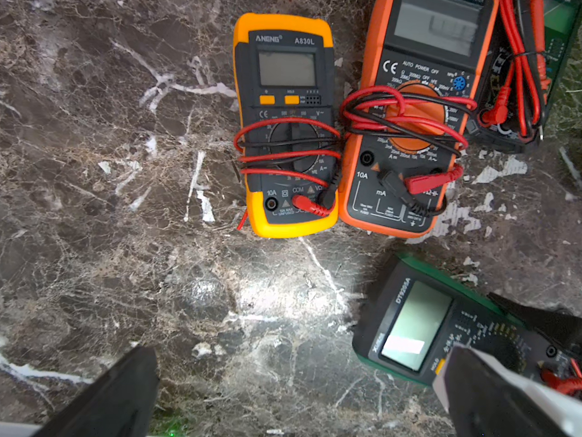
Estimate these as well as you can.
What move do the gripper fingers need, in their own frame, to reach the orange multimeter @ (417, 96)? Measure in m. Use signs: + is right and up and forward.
0.077, 0.048, 0.143
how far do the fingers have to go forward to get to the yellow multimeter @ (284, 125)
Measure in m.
0.141
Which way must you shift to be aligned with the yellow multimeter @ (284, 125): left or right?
left
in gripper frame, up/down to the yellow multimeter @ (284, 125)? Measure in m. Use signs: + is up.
0.031
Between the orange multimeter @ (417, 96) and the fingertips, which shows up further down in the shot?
the fingertips
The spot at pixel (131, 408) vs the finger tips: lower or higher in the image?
lower
